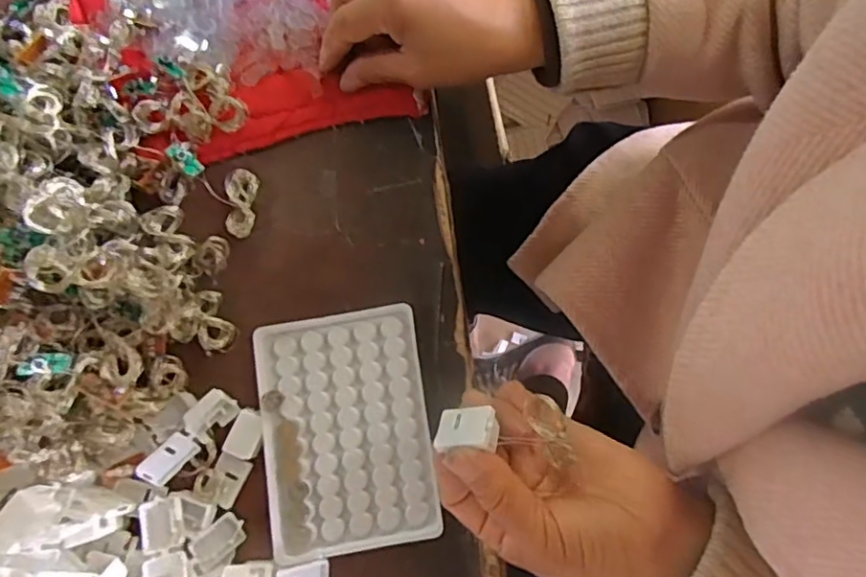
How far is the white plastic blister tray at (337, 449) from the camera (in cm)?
33.8
